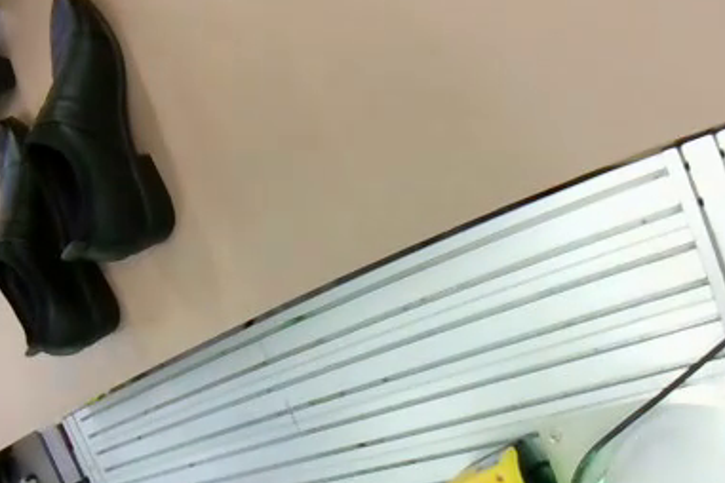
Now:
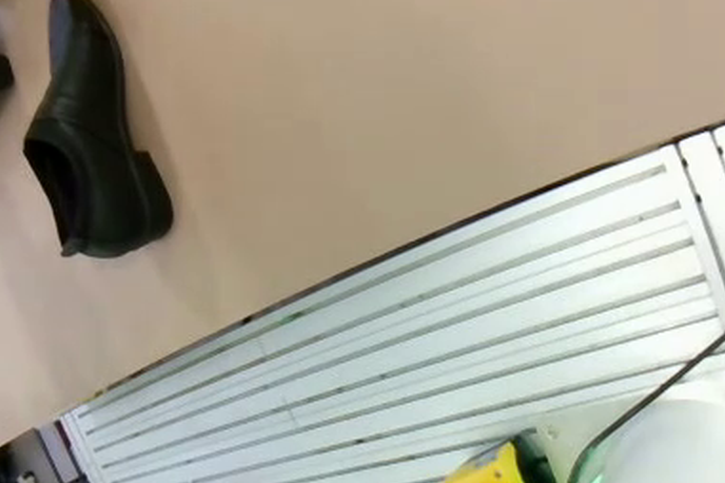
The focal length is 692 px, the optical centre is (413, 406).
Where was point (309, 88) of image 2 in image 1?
[311, 91]
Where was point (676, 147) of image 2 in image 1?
[679, 150]
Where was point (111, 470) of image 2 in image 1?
[113, 473]
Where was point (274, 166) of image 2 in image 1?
[277, 169]
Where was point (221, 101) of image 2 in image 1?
[223, 104]
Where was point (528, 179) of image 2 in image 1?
[530, 182]
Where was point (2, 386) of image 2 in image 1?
[5, 389]
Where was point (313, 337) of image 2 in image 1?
[315, 340]
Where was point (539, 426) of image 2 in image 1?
[542, 430]
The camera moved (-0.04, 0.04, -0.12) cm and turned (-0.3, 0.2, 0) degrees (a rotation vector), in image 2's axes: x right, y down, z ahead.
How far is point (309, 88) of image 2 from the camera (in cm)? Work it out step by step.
In image 1: (311, 91)
Lens distortion: too large to triangulate
Depth ≈ 45.1 cm
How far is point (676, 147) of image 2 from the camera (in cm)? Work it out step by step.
In image 1: (679, 150)
Lens distortion: too large to triangulate
Depth ≈ 47.2 cm
